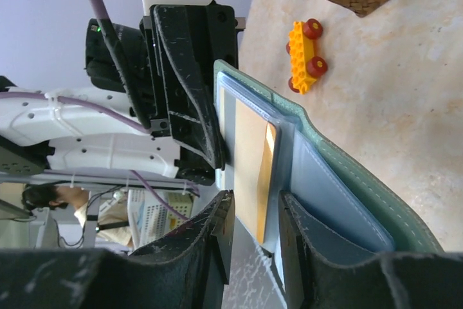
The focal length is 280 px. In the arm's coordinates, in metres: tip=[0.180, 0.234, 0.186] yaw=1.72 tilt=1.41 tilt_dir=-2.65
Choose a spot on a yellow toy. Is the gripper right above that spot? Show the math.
Yellow toy: at (310, 67)
Spot straight below the gripper: (448, 213)
Offset right in the picture ≈ -0.121 m
Offset up in the picture ≈ 0.208 m
Picture right, in the arm's axes = (cos(yaw), sin(yaw)) = (cos(1.72), sin(1.72)) = (-0.149, 0.989)
Picture up, in the arm's axes = (-sin(yaw), cos(yaw)) = (-0.989, -0.149)
Move = offset right × picture right + offset up × picture up = -0.121 × (-0.149, 0.989) + 0.208 × (-0.989, -0.149) = (-0.188, -0.151) m
New position = tip + move = (0.180, 0.234) + (-0.188, -0.151) = (-0.008, 0.083) m
Length of the move = √((-0.188)² + (-0.151)²) = 0.241 m
Lined up (within 0.02 m)? 0.241 ≥ 0.02, so no
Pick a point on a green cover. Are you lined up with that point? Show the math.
Green cover: at (414, 237)
Spot straight below the gripper: (448, 213)
Offset right in the picture ≈ 0.074 m, ignoring height (the point only appears left of the landing spot because of the viewpoint)
Offset up in the picture ≈ -0.024 m
Picture right, in the arm's axes = (cos(yaw), sin(yaw)) = (cos(1.72), sin(1.72)) = (-0.149, 0.989)
Picture up, in the arm's axes = (-sin(yaw), cos(yaw)) = (-0.989, -0.149)
Move = offset right × picture right + offset up × picture up = 0.074 × (-0.149, 0.989) + (-0.024) × (-0.989, -0.149) = (0.013, 0.077) m
New position = tip + move = (0.180, 0.234) + (0.013, 0.077) = (0.193, 0.311) m
Length of the move = √(0.013² + 0.077²) = 0.078 m
Lined up (within 0.02 m)? 0.078 ≥ 0.02, so no
